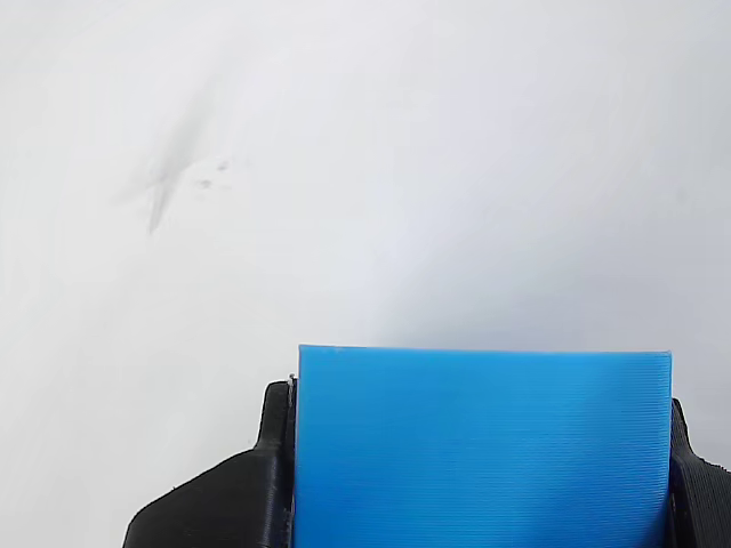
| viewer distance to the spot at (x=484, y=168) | 0.17m |
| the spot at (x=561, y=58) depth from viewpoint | 0.17m |
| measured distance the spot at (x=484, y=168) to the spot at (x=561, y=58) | 0.03m |
